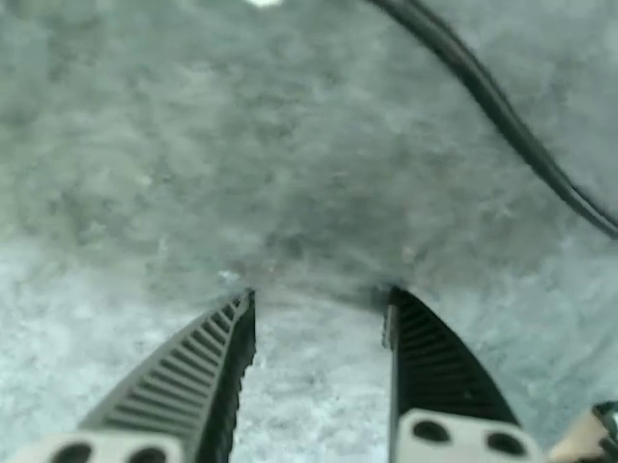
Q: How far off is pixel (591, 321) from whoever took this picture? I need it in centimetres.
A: approx. 12 cm
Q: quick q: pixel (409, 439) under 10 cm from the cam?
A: yes
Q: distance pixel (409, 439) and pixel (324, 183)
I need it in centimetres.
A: approx. 5 cm
